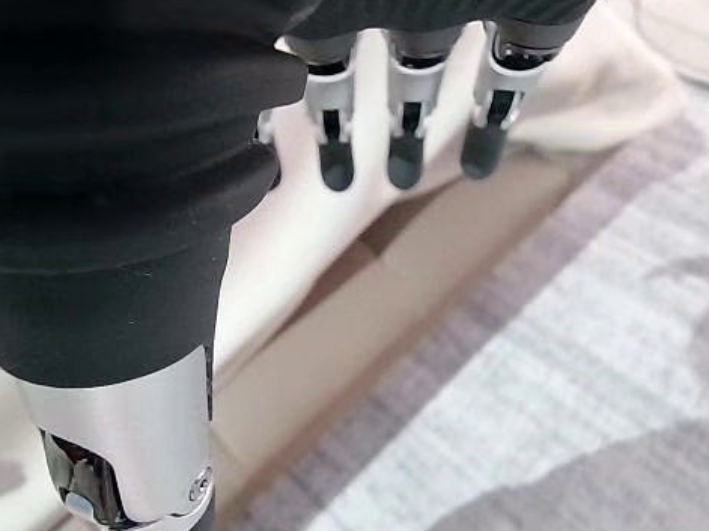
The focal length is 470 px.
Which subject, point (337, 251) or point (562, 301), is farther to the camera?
point (562, 301)

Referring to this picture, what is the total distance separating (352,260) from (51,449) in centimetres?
38.5

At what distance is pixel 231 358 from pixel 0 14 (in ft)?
1.21

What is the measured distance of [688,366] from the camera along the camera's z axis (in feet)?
2.07

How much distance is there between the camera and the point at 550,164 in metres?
0.53

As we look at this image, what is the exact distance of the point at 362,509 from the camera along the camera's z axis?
0.56 meters

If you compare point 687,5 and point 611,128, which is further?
point 687,5

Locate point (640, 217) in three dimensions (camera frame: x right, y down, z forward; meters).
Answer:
(0.432, -0.071, 0.750)

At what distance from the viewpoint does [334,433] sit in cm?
60.4

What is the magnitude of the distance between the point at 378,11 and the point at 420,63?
1.29 inches

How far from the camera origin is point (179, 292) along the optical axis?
0.06 m

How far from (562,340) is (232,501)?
48.2 centimetres

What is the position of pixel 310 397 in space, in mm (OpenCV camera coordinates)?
(-37, 116, 405)

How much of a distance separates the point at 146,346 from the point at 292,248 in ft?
1.04

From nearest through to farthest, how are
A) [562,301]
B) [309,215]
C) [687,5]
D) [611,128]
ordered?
[309,215] → [611,128] → [562,301] → [687,5]

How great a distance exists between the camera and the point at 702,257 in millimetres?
709

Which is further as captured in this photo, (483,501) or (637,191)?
(637,191)

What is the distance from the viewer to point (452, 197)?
1.599ft

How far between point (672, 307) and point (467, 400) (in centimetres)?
31.6

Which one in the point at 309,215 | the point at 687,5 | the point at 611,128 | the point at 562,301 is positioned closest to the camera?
the point at 309,215

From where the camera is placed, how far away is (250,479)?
1.264 ft

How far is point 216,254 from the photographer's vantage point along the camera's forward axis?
0.06 m

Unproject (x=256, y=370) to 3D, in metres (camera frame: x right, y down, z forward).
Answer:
(-0.084, 0.091, 0.402)
